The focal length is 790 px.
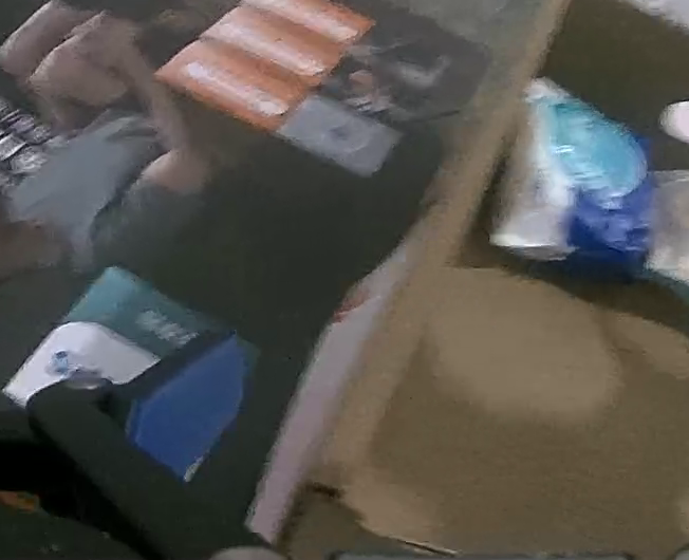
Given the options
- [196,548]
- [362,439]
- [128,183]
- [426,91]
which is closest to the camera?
[196,548]

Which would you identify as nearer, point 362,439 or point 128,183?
point 362,439

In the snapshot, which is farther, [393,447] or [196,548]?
[393,447]

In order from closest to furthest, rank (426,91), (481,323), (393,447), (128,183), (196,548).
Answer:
(196,548) < (393,447) < (481,323) < (128,183) < (426,91)

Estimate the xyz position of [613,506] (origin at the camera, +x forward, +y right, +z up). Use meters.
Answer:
(0.353, 0.123, -0.112)

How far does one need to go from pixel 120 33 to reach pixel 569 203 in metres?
0.355

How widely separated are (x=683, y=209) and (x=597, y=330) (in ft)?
0.309

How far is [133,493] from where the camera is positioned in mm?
78

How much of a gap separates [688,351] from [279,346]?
23.1cm

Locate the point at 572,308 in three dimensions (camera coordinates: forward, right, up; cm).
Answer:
(42.9, 12.6, -1.7)

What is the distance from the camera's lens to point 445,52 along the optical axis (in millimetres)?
639

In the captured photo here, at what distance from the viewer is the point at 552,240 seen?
0.405m

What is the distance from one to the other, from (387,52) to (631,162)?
0.253 metres

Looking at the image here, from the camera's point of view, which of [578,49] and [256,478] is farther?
[578,49]

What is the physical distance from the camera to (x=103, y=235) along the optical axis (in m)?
0.437

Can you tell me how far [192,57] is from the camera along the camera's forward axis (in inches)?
21.99

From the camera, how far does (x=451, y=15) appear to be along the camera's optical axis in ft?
5.033

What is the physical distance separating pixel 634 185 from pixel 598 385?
4.74 inches

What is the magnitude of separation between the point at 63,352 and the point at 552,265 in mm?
273

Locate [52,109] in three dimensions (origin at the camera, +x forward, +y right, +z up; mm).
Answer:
(487, -195, 104)

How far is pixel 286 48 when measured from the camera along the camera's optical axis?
1.945ft

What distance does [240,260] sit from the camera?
0.452m

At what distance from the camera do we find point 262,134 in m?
0.525
